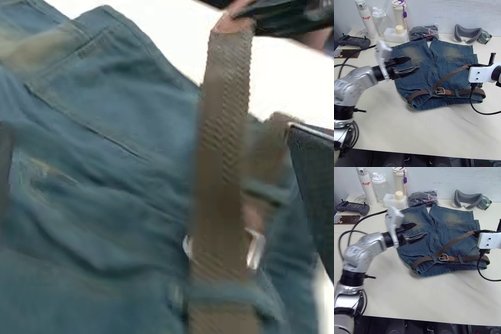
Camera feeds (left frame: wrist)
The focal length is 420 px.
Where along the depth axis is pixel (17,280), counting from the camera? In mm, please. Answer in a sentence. The distance between the lens and pixel (17,280) is 254 mm.
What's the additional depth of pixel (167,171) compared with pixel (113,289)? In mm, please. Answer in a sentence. Pixel (167,171) sits deeper in the scene than pixel (113,289), by 96 mm.
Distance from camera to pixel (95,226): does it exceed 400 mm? no
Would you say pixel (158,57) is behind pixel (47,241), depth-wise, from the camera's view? yes
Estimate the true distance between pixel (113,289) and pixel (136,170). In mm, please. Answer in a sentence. A string stretched from pixel (113,289) to pixel (136,170) would measure 115 mm.
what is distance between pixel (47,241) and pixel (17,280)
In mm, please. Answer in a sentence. Pixel (47,241) and pixel (17,280) sit about 35 mm from each other.
